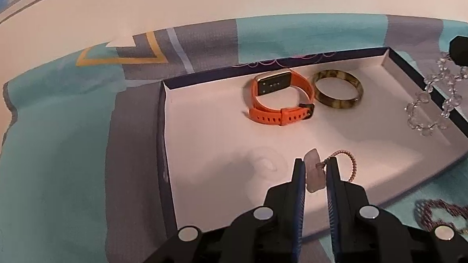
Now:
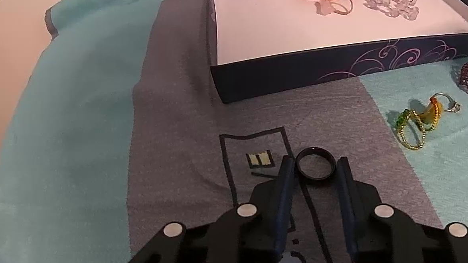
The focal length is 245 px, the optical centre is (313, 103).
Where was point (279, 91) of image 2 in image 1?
out of view
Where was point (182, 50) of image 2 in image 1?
[140, 200]
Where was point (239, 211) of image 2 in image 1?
on the gripper
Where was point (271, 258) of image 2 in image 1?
on the gripper
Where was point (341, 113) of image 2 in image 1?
out of view
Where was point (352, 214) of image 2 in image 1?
on the gripper
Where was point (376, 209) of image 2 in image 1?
on the gripper
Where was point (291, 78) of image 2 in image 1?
hidden
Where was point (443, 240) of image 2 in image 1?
on the gripper
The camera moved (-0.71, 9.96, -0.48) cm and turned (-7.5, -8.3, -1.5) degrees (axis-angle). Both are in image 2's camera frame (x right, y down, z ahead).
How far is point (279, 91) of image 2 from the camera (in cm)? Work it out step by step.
Match in image 1: out of view, so can't triangulate
Depth ≈ 16.1 cm
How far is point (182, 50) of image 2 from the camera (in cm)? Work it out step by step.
Match in image 1: (140, 200)
Lens distortion: too large to triangulate
Depth ≈ 18.4 cm
